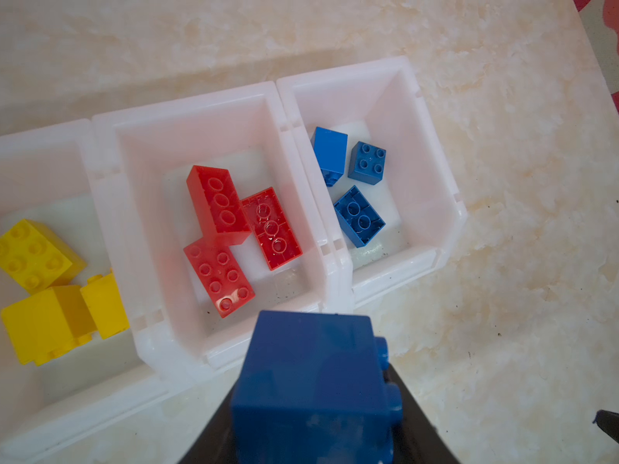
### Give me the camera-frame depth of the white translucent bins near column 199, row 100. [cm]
17.9 cm

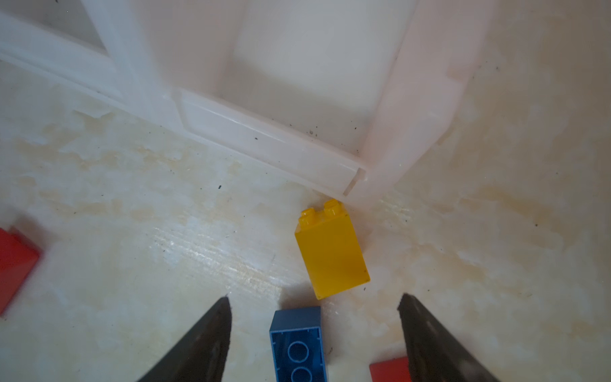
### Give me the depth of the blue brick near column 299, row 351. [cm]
14.7 cm

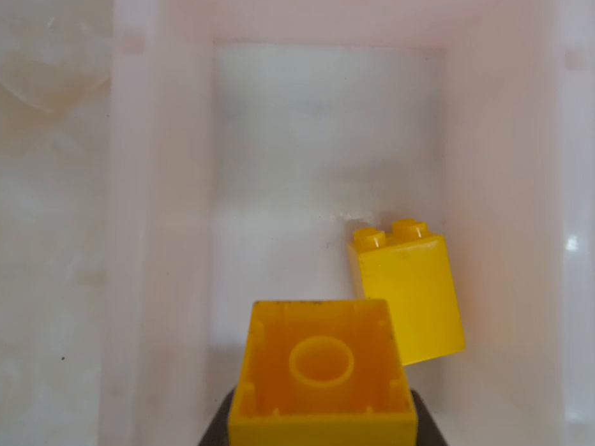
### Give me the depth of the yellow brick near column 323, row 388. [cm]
8.1 cm

